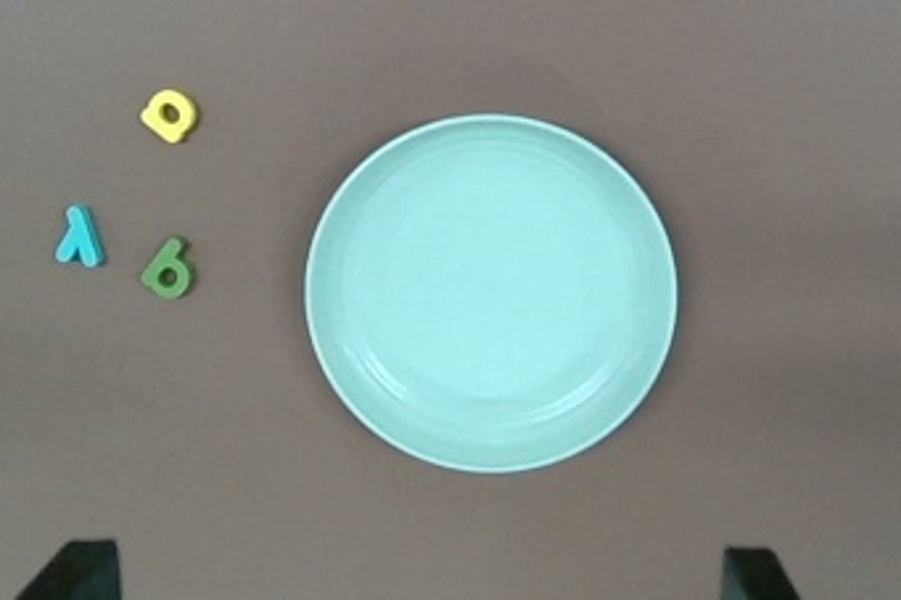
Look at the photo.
Q: how far are the fingertips from the blue plate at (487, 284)?
A: 40.3 centimetres
